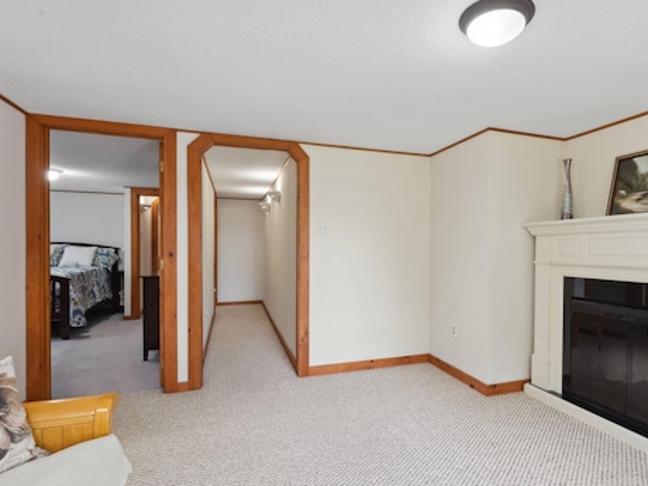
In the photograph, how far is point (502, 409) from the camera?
269 cm

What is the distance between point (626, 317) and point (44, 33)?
3.63m

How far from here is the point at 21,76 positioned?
243 cm

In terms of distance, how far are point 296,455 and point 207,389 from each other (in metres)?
1.38

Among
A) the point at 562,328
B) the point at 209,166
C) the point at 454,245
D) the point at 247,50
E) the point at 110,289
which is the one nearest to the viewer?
the point at 247,50

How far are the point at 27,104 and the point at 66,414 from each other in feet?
7.61

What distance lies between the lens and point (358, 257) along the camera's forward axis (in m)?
3.74

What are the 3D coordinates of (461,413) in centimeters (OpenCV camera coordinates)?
(102, 126, 265)

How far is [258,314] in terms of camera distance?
6863 millimetres

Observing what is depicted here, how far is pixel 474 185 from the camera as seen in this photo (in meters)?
3.14

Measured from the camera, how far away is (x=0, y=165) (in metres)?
2.72

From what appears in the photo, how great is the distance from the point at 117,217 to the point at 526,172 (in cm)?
710

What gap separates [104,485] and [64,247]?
6.69 meters

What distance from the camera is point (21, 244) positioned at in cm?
298

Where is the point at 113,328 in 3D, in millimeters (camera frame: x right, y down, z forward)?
(-3050, 1279, 5920)

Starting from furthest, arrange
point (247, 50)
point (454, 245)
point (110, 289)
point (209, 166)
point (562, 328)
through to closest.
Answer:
point (110, 289)
point (209, 166)
point (454, 245)
point (562, 328)
point (247, 50)

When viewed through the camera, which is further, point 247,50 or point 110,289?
point 110,289

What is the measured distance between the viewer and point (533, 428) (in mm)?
2374

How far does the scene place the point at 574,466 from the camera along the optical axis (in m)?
1.91

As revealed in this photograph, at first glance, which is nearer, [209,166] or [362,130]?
[362,130]

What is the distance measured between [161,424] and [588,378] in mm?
3055

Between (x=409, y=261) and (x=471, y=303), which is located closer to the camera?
(x=471, y=303)

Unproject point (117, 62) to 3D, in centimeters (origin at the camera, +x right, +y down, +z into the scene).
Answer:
(-107, -95, 218)
